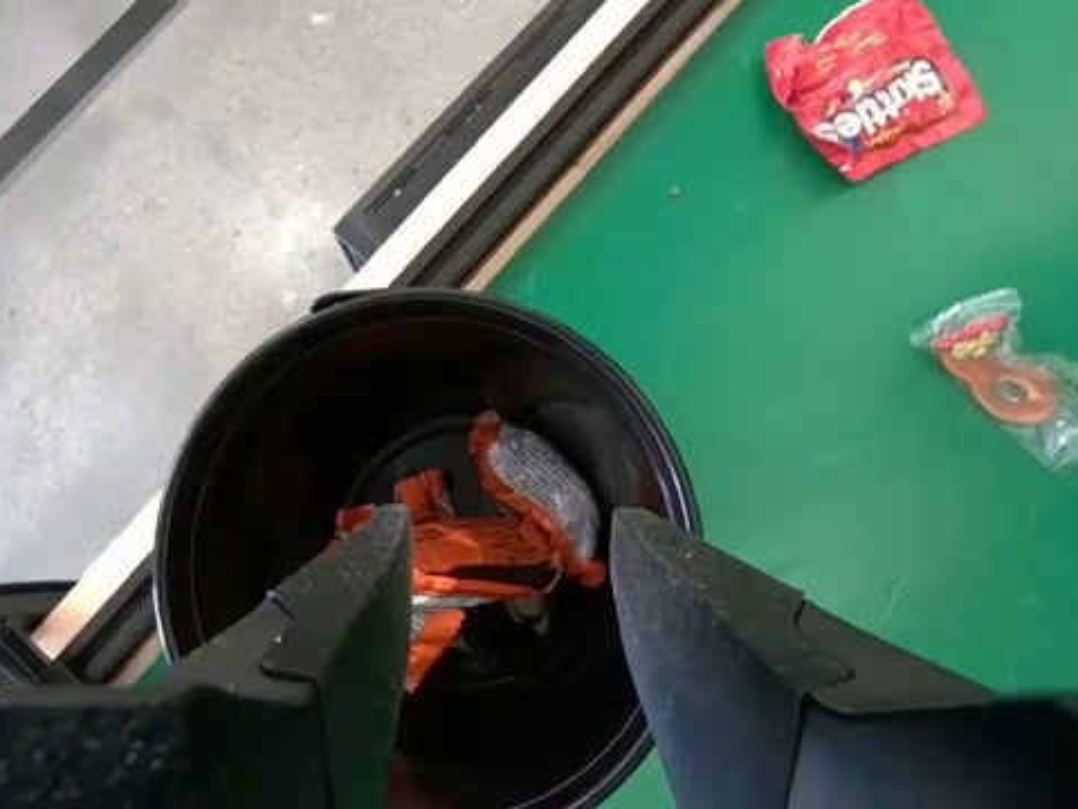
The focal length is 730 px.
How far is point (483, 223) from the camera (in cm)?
31.6
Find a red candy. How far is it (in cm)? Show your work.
Pixel: (874, 88)
Edges: (798, 119), (948, 47)
Apparent span = √((948 − 798)² + (119 − 47)²) = 166 px
Actual span ≈ 7.3 cm
Depth = focal length × actual span / apparent span = 730 × 7.3 / 166 = 32.1 cm
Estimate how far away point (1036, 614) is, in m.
0.271
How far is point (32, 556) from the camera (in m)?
1.212
